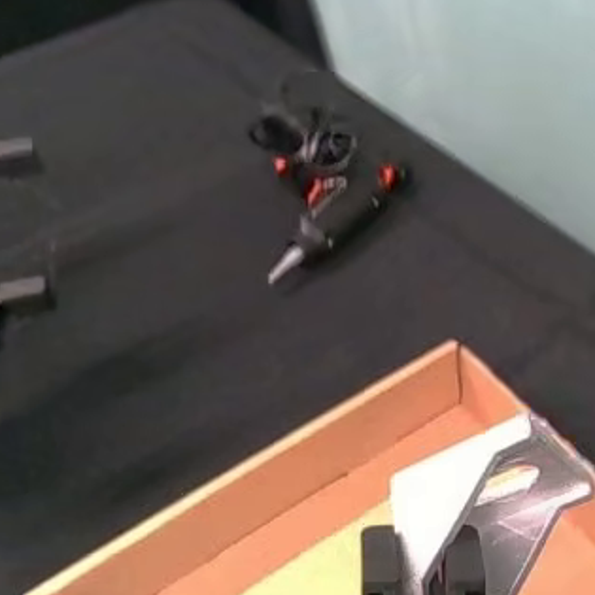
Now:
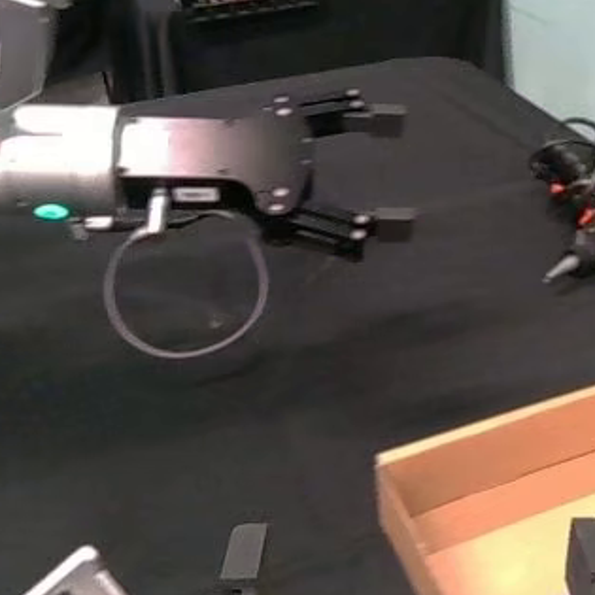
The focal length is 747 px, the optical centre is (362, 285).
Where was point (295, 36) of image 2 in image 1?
out of view
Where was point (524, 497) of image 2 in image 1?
[223, 579]
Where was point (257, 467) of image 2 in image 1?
out of view
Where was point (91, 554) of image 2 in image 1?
out of view
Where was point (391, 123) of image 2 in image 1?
[26, 161]
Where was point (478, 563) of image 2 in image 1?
out of view
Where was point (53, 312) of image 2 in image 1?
out of view
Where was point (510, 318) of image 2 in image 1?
[231, 337]
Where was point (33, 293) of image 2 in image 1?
out of view
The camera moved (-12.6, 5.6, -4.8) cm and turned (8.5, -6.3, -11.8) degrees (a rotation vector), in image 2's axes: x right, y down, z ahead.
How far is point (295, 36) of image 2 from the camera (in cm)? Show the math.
In image 1: out of view, so can't triangulate
Depth ~ 112.9 cm
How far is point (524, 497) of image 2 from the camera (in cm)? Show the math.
In image 1: (223, 579)
Lens distortion: small
Without the rotation = (223, 579) rotated by (-8.5, 6.3, 11.8) degrees = (228, 679)
Disparity in x = 228 - 524 = -296 px
Pixels from centre = 228 - 362 = -134 px
Depth = (focal length * move right - pixels from centre * move ahead) / disparity = (747 * (-12.6) - (-134) * (-4.8)) / (-296) = (-9412.2 - 643.2) / (-296) = -10055.4 / (-296) = 34.0 cm
